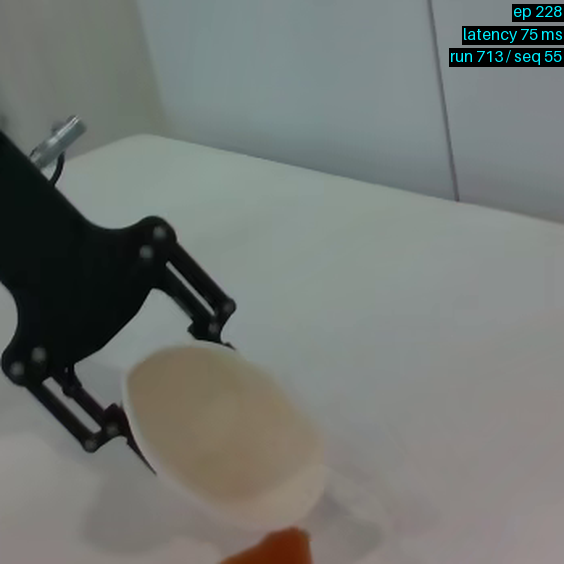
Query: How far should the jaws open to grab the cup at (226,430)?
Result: 58 mm
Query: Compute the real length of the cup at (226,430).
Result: 83 mm
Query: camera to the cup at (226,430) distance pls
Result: 373 mm
